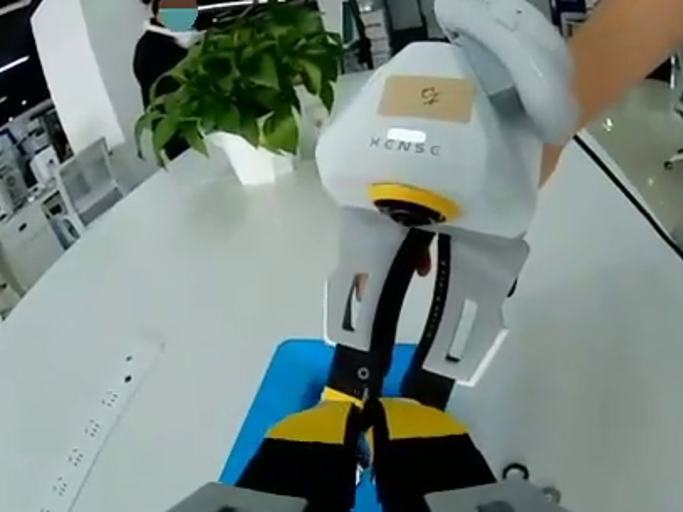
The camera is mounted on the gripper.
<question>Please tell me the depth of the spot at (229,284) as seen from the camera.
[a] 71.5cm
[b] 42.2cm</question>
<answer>[b] 42.2cm</answer>
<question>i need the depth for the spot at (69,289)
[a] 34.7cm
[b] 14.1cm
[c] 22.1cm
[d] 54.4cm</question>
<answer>[d] 54.4cm</answer>
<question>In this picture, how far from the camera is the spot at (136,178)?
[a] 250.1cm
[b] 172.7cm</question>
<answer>[a] 250.1cm</answer>
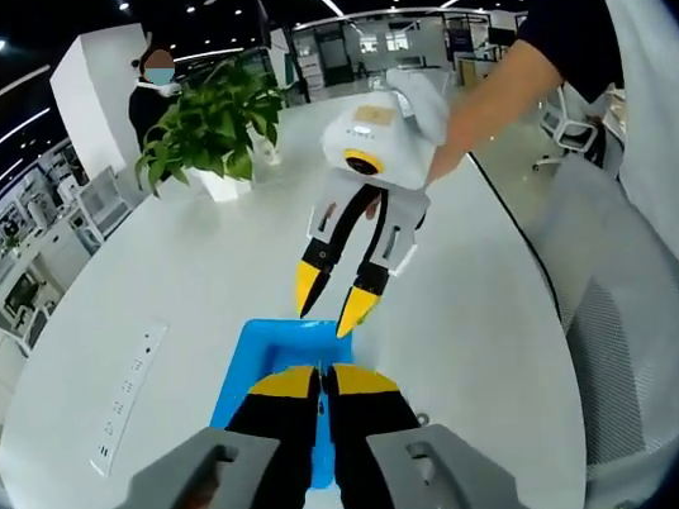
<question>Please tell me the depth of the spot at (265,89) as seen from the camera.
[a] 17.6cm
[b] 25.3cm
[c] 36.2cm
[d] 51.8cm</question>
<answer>[d] 51.8cm</answer>
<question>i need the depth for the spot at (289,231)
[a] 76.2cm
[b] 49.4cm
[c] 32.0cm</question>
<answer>[b] 49.4cm</answer>
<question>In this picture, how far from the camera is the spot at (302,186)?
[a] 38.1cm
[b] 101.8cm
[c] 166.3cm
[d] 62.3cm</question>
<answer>[d] 62.3cm</answer>
